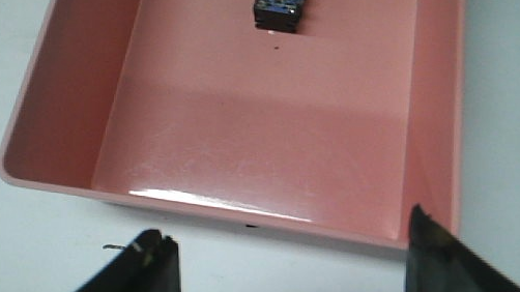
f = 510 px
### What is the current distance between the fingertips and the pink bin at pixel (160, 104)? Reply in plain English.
The gap between the jaw tips and the pink bin is about 279 mm.

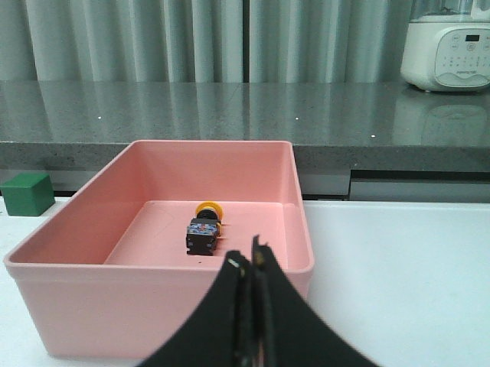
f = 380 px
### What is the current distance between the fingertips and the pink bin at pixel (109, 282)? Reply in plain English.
The gap between the jaw tips and the pink bin is about 205 mm.

